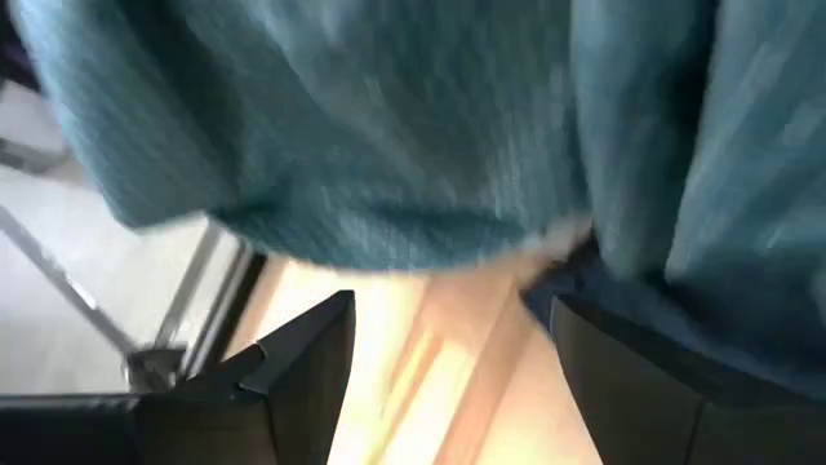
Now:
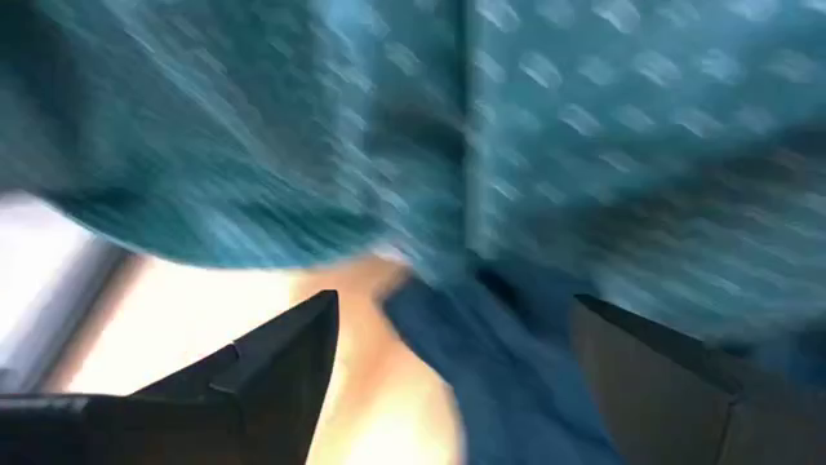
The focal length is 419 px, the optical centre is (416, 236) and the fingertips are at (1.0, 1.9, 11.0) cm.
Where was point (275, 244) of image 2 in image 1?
[412, 246]
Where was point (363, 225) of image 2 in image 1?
[508, 229]
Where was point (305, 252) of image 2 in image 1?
[443, 253]
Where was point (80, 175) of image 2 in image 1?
[237, 194]
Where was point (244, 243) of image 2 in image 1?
[379, 244]
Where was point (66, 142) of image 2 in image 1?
[227, 167]
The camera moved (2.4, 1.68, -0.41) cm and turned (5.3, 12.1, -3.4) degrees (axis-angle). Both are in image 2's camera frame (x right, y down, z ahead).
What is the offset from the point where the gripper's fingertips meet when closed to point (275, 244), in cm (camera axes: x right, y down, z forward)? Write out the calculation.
In image 1: (412, 246)
Lens distortion: small
Without the rotation = (412, 246) rotated by (-5.3, -12.1, 3.4) degrees = (320, 283)
Disparity in x = 320 - 275 = 45 px
Pixels from centre = 320 - 416 = -96 px
Depth = (focal length · move right - pixels from centre · move ahead) / disparity = (419 · 2.4 - (-96) · (-0.41)) / 45 = (1005.6 - 39.36) / 45 = 966.24 / 45 = 21.5 cm
Right of the camera = (x - centre x) · depth / focal length = (275 - 416) · 21.5 / 419 = -7.2 cm
Down from the camera = (y - centre y) · depth / focal length = (244 - 236) · 21.5 / 419 = 0.4 cm
Offset = (right, down, depth) - fingertips = (-7.2, 0.4, 21.5) - (1.0, 1.9, 11.0) = (-8.2, -1.5, 10.5) cm
Between the fingers? no
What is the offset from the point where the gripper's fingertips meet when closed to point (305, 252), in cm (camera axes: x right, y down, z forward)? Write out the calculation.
In image 1: (443, 253)
Lens distortion: small
Without the rotation = (443, 253) rotated by (-5.3, -12.1, 3.4) degrees = (352, 291)
Disparity in x = 352 - 305 = 47 px
Pixels from centre = 352 - 416 = -64 px
Depth = (focal length · move right - pixels from centre · move ahead) / disparity = (419 · 2.4 - (-64) · (-0.41)) / 47 = (1005.6 - 26.24) / 47 = 979.36 / 47 = 20.8 cm
Right of the camera = (x - centre x) · depth / focal length = (305 - 416) · 20.8 / 419 = -5.5 cm
Down from the camera = (y - centre y) · depth / focal length = (252 - 236) · 20.8 / 419 = 0.8 cm
Offset = (right, down, depth) - fingertips = (-5.5, 0.8, 20.8) - (1.0, 1.9, 11.0) = (-6.5, -1.1, 9.8) cm
Between the fingers? no
